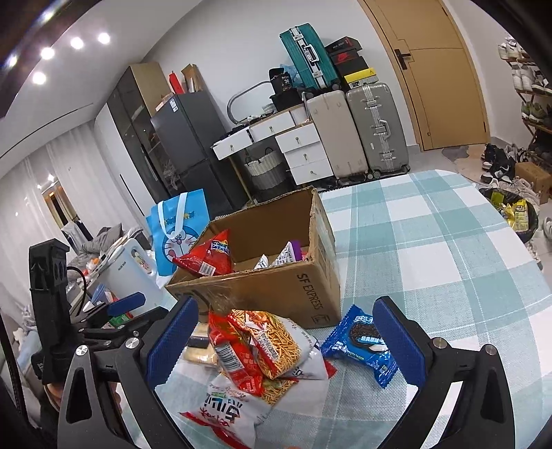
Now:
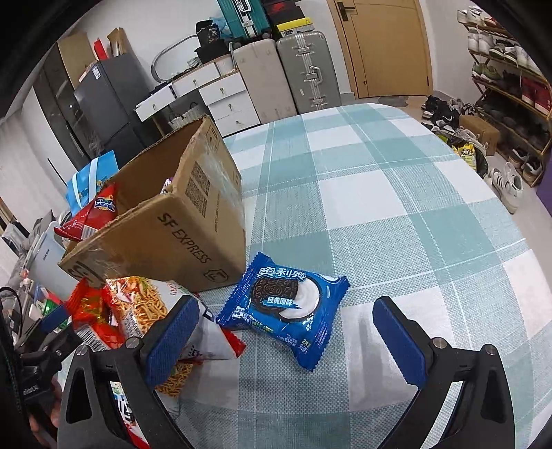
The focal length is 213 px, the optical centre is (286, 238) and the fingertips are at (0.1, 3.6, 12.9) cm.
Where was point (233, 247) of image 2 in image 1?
[336, 300]
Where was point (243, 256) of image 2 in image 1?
[339, 306]
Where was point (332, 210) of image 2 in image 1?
[407, 275]
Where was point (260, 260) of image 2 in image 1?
[354, 310]
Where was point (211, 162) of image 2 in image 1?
[324, 233]
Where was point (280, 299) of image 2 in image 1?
[370, 338]
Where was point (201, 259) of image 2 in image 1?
[315, 306]
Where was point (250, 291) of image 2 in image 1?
[348, 331]
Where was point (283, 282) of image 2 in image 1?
[373, 327]
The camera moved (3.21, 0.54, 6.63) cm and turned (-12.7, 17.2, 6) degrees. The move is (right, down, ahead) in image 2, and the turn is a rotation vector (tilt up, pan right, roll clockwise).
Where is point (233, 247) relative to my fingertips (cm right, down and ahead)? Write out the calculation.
In image 1: (336, 300)
Lens distortion: too large to triangulate
Estimated depth ≈ 16.6 cm
Right of the camera = (x − centre x) × depth ÷ focal length = (233 − 286) × 16.6 ÷ 213 = -4.1 cm
Down from the camera = (y − centre y) × depth ÷ focal length = (247 − 238) × 16.6 ÷ 213 = 0.7 cm
Offset = (right, down, depth) − fingertips = (-4.1, 0.7, 16.6) − (0.1, 3.6, 12.9) = (-4.2, -2.9, 3.7) cm
Between the fingers? no
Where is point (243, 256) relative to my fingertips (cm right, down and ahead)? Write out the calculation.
In image 1: (339, 306)
Lens distortion: too large to triangulate
Estimated depth ≈ 18.4 cm
Right of the camera = (x − centre x) × depth ÷ focal length = (243 − 286) × 18.4 ÷ 213 = -3.7 cm
Down from the camera = (y − centre y) × depth ÷ focal length = (256 − 238) × 18.4 ÷ 213 = 1.6 cm
Offset = (right, down, depth) − fingertips = (-3.7, 1.6, 18.4) − (0.1, 3.6, 12.9) = (-3.8, -2.0, 5.5) cm
Between the fingers? no
